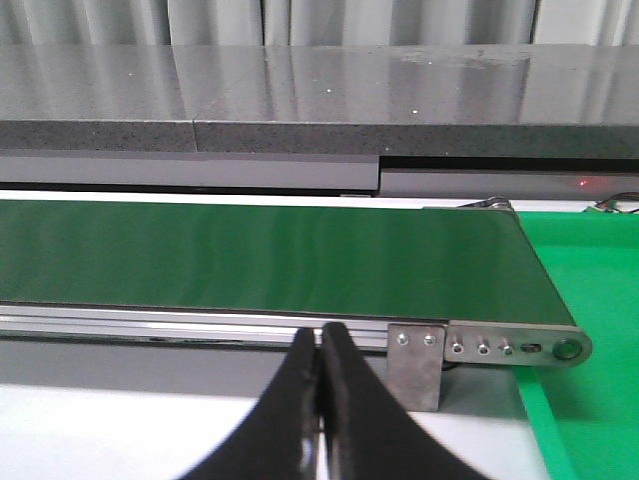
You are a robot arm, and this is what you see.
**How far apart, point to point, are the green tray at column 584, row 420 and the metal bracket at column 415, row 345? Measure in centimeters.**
roughly 11.8 cm

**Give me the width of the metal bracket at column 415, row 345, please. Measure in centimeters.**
roughly 3.3 cm

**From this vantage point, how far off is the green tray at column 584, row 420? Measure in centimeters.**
roughly 30.7 cm

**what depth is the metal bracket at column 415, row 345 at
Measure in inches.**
roughly 11.7 in

